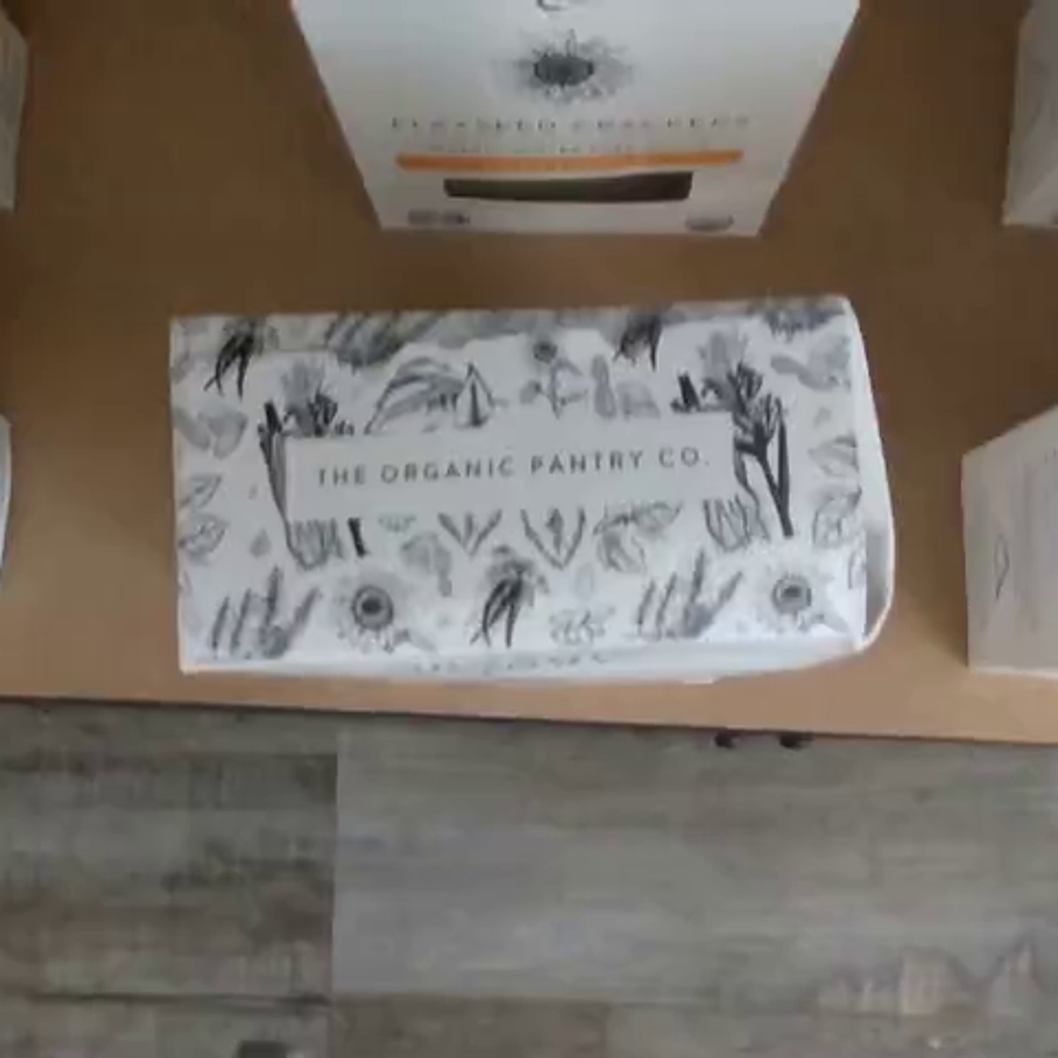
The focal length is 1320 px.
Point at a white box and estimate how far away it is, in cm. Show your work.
Location: (494, 115)
Endpoints: (340, 117), (810, 117)
Size in pixels = 810 − 340 = 470 px
Actual size ≈ 11.8 cm
Distance = focal length × actual size / size in pixels = 1320 × 11.8 / 470 = 33.1 cm
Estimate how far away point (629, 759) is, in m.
0.476
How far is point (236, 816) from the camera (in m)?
0.488
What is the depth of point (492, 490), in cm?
22.8
